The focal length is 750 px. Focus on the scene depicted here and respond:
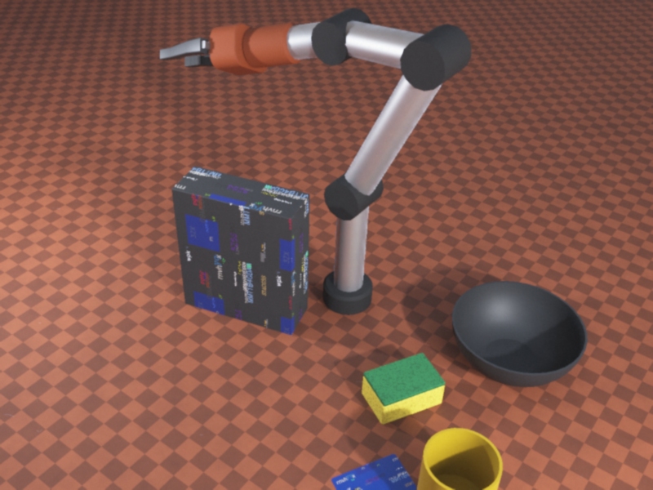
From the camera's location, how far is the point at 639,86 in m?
1.711

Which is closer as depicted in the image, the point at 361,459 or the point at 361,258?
the point at 361,459

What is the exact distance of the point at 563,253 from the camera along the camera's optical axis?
1216 mm

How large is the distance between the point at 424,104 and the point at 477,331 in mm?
362

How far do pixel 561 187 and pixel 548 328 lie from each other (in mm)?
414

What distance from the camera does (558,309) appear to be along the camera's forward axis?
103.4cm

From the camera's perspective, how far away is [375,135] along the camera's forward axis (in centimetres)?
89.7

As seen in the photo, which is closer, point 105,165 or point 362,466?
point 362,466

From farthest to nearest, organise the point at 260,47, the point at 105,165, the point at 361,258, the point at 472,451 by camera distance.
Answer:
the point at 105,165 > the point at 361,258 > the point at 260,47 > the point at 472,451

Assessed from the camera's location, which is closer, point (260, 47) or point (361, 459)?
point (361, 459)

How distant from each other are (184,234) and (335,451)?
349mm

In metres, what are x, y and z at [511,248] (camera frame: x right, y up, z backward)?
(0.303, -0.006, -1.222)

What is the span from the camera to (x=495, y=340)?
1.049 metres

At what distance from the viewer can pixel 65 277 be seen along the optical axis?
113.5 cm

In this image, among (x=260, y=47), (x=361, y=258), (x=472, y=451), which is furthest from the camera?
(x=361, y=258)

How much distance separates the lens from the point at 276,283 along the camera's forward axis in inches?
39.43

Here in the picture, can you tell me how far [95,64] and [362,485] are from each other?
1.236m

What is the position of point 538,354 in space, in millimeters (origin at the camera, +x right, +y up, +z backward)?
(292, -151, -1029)

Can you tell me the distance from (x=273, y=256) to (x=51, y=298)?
0.363m

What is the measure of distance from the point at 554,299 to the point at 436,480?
372 millimetres

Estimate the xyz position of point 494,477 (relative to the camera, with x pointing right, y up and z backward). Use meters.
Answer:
(0.183, -0.253, -0.814)

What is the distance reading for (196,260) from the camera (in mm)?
1033

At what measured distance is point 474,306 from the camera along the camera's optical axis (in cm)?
105.3
